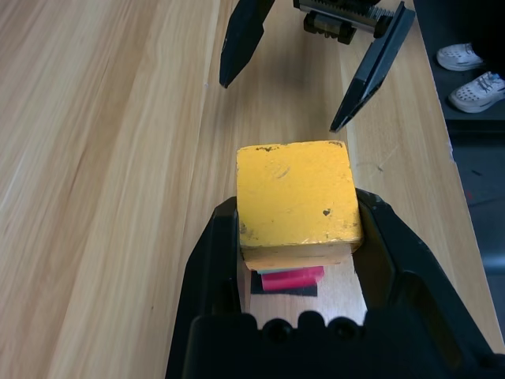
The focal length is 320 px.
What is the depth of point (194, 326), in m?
0.063
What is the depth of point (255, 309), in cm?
23.0
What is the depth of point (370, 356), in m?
0.055
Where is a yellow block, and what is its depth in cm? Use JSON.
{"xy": [297, 201], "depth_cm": 10.8}
